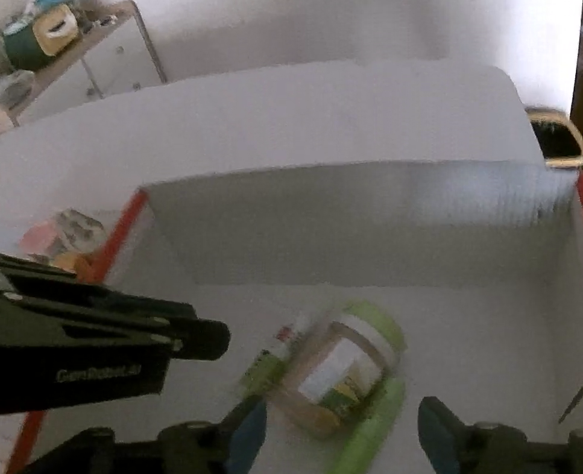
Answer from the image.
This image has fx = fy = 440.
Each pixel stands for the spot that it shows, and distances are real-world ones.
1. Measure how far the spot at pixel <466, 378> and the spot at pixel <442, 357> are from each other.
Approx. 2.0 cm.
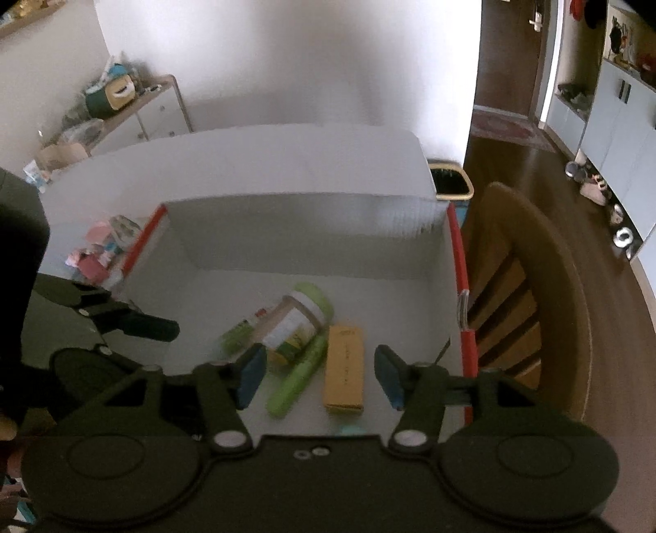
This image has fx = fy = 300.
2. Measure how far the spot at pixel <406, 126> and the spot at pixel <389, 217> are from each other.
Approx. 101.7 cm.
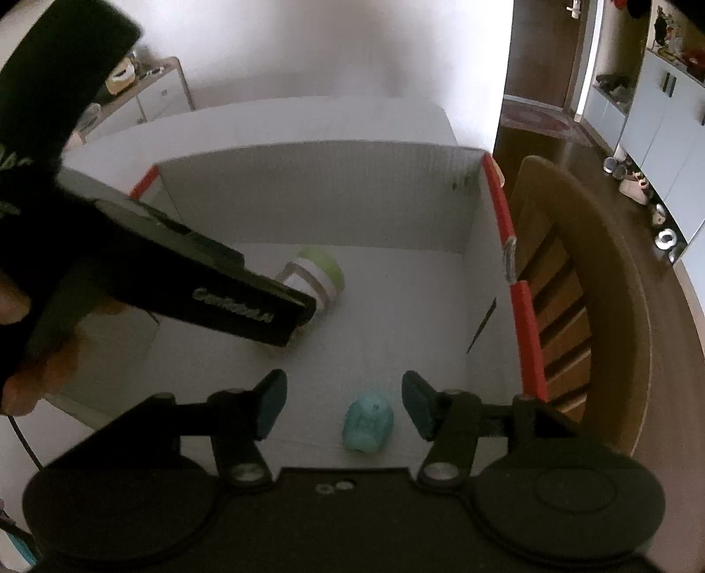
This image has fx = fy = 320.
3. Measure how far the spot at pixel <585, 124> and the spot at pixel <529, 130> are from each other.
Approx. 59.8 cm.
